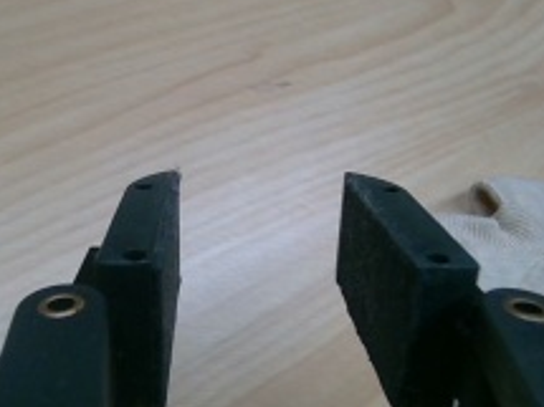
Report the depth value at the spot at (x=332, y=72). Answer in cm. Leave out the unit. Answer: 25.1
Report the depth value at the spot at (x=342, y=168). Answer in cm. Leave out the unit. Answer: 21.6
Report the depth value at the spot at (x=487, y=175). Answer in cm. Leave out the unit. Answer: 23.3
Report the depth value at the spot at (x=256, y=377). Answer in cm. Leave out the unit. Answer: 15.8
